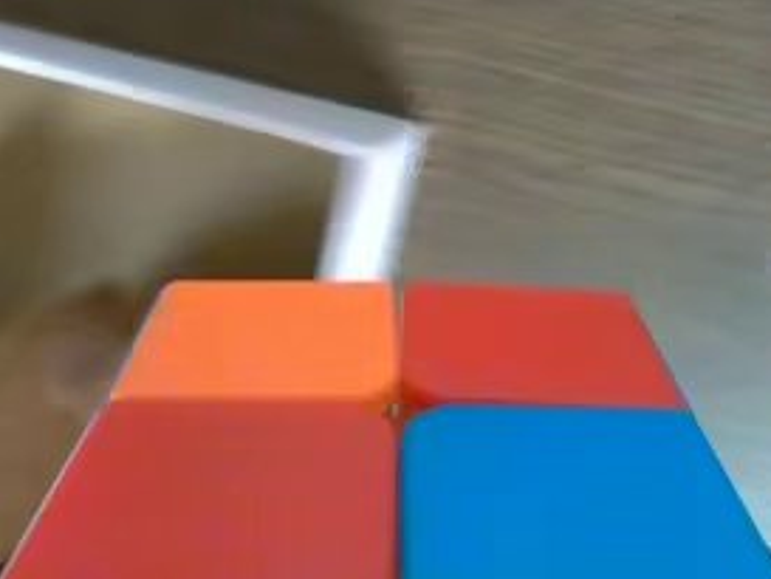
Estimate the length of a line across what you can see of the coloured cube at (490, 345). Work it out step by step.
Actual size ~ 2.4 cm
Edge pixels: (402, 345), (653, 345)
Size in pixels = 653 - 402 = 251 px
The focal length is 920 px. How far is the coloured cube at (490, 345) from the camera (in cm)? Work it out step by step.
Distance from the camera = focal length * actual size / size in pixels = 920 * 2.4 / 251 = 8.8 cm
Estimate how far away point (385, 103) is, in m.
0.268
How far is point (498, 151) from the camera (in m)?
0.266
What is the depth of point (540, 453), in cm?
7.2
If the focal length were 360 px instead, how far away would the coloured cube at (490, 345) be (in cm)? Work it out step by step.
Distance from the camera = focal length * actual size / size in pixels = 360 * 2.4 / 251 = 3.4 cm
